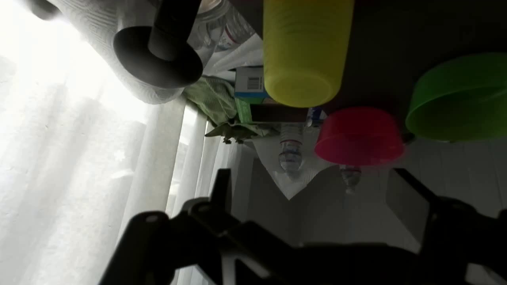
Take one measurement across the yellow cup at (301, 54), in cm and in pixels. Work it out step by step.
Actual size: about 6.0 cm
Edge pixels: (263, 54), (346, 54)
Apparent size = 346 - 263 = 83 px
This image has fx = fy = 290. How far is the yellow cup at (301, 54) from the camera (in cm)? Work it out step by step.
Depth = focal length * actual size / apparent size = 290 * 6.0 / 83 = 21.0 cm
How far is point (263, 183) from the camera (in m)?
1.28
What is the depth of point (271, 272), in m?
0.08
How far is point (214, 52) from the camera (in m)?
0.53
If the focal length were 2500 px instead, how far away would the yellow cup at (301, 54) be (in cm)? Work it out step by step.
Depth = focal length * actual size / apparent size = 2500 * 6.0 / 83 = 180.7 cm
